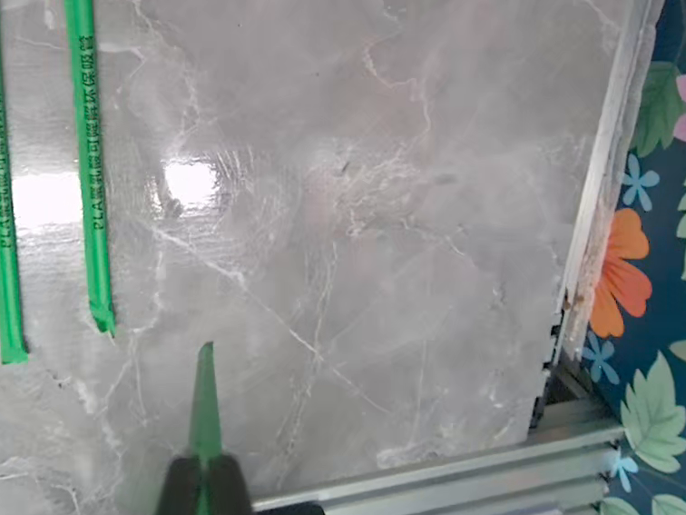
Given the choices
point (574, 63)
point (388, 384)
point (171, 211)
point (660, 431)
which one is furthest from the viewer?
point (660, 431)

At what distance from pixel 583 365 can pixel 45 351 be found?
0.399 metres

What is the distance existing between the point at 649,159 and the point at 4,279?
0.395 meters

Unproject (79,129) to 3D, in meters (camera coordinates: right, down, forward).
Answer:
(-0.117, -0.053, 0.254)

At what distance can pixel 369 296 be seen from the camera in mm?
370

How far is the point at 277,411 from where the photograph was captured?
389 mm

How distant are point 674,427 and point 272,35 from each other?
361 millimetres

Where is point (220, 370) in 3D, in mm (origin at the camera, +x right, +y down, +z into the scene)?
(-71, 59, 357)

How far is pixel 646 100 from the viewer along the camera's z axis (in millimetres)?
435

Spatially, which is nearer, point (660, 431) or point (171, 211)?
point (171, 211)

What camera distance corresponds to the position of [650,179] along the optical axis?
0.448 meters

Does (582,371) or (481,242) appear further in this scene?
(582,371)

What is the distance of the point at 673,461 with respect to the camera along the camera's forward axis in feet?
1.587

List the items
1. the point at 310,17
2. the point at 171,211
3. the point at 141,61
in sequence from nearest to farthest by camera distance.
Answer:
the point at 141,61 → the point at 310,17 → the point at 171,211

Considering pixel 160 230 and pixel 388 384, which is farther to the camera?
pixel 388 384

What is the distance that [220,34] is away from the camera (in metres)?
0.260

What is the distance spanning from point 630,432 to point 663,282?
0.358 ft

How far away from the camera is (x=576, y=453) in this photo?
0.509 meters

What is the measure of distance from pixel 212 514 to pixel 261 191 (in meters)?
0.235

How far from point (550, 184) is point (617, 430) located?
21.2cm

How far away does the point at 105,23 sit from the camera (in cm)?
23.7

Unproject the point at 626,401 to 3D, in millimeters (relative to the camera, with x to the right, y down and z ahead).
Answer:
(184, 85, 508)

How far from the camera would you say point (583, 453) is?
51.2 centimetres
